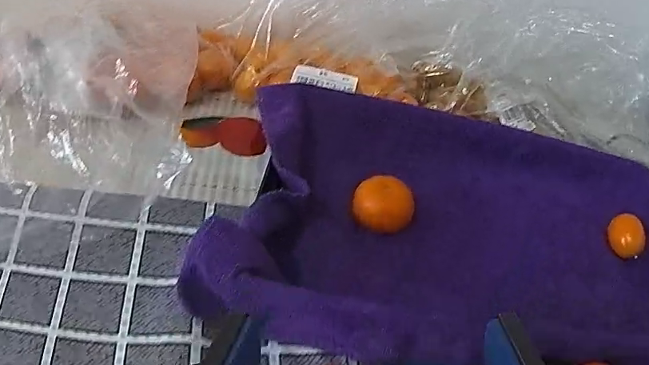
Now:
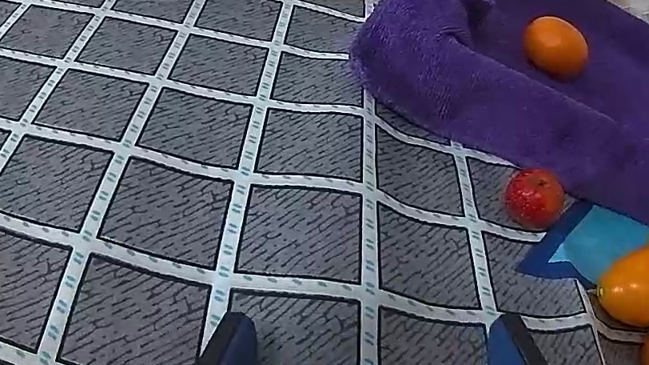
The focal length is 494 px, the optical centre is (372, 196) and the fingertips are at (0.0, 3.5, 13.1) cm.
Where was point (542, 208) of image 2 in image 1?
out of view
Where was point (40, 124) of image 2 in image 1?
out of view
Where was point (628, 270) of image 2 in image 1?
out of view
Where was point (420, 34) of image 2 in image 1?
[218, 275]
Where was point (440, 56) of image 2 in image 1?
[236, 291]
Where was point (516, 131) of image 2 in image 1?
[313, 331]
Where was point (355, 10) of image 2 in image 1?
[195, 221]
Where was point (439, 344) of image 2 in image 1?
out of view
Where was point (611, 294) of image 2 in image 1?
out of view
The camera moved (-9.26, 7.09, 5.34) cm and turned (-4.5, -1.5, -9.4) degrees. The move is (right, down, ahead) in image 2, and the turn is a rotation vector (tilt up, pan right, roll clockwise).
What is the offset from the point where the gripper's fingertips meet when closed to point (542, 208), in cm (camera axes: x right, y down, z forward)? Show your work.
Same point in image 1: out of view, so can't triangulate
Estimated depth ≈ 17.6 cm
Right of the camera ≈ 6.3 cm
Down from the camera ≈ 0.4 cm
Offset = (right, down, depth) - fingertips = (6.3, 0.4, 17.6) - (0.0, 3.5, 13.1) = (6.3, -3.1, 4.5) cm
If I closed now, would that point be between the fingertips? no
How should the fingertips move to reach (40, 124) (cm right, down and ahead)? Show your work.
Same point in image 1: out of view, so can't triangulate
Estimated depth ≈ 14.2 cm
Right of the camera ≈ -11.6 cm
Down from the camera ≈ -2.5 cm
Offset = (right, down, depth) - fingertips = (-11.6, -2.5, 14.2) - (0.0, 3.5, 13.1) = (-11.6, -6.0, 1.1) cm
If I closed now, would that point be between the fingertips? no
